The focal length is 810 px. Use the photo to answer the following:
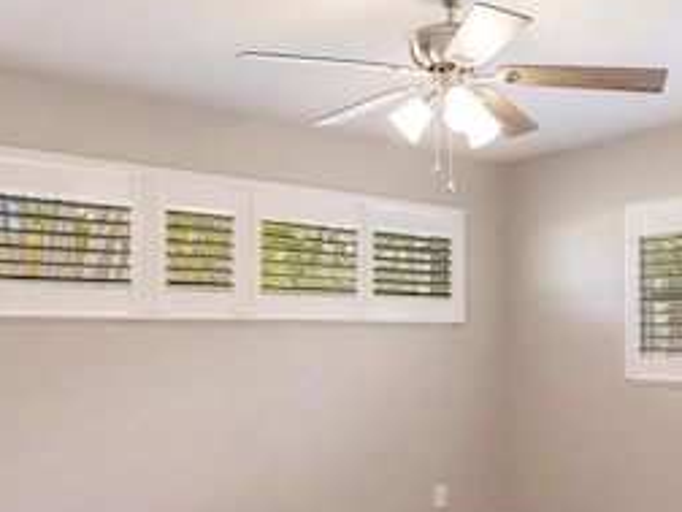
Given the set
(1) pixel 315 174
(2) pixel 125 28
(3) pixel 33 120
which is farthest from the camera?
(1) pixel 315 174

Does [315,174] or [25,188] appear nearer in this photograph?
[25,188]

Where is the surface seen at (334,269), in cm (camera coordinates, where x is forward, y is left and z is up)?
(451, 2, -9)

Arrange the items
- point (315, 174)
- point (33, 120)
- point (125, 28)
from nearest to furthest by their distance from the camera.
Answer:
point (125, 28), point (33, 120), point (315, 174)

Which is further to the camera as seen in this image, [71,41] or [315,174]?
[315,174]

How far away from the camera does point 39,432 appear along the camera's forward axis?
363cm

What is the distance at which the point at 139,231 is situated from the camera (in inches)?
155

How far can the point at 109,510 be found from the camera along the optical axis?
148 inches

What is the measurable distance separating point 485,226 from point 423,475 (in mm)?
1614

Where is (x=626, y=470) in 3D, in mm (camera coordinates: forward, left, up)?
(4238, -1595, -1193)

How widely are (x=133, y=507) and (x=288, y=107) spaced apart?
6.69 feet

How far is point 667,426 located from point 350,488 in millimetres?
1769

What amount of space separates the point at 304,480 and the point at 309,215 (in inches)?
56.0

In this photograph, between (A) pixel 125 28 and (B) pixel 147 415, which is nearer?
(A) pixel 125 28

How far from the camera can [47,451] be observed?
11.9 ft

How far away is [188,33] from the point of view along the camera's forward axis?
3.19 m

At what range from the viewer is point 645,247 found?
429 cm

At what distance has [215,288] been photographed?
4.10 m

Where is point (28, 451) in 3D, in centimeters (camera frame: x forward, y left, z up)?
(360, 131, -85)

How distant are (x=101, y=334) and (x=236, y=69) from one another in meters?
1.32

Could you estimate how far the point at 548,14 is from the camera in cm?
282

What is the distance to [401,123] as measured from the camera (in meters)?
2.88

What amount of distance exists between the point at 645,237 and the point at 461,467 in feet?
5.91
